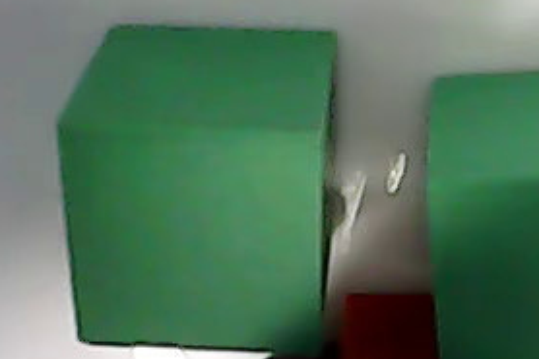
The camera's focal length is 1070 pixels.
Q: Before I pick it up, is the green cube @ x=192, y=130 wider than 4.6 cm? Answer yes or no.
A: No
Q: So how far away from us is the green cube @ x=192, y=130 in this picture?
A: Around 8.0 cm.
